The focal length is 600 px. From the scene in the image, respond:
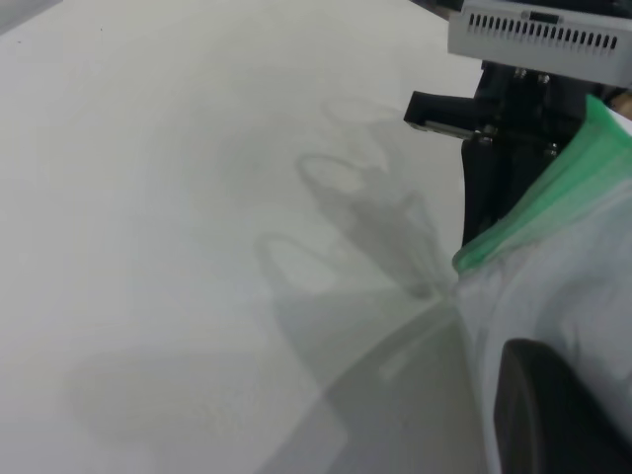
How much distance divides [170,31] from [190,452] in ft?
1.136

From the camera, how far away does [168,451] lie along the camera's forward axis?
237mm

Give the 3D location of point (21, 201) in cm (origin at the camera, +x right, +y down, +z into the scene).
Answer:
(-14.7, -2.1, 29.7)

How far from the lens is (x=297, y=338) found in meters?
0.304

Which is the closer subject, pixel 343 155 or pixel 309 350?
pixel 309 350

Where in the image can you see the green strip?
(539, 207)

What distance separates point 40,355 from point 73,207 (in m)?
0.089

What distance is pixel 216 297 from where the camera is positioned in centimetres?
30.2

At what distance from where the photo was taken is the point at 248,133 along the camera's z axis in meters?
0.416

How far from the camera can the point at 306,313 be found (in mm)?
318

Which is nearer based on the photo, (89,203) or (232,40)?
(89,203)

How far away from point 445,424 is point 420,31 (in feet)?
1.685

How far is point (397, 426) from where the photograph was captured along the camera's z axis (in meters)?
0.289

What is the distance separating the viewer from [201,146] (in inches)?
15.17

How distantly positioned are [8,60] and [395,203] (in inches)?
10.28

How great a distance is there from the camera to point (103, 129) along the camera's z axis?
35.9 cm

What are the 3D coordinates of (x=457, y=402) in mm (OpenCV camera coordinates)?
(70, 82, 315)

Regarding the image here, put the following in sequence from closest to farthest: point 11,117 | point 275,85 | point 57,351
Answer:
point 57,351 < point 11,117 < point 275,85
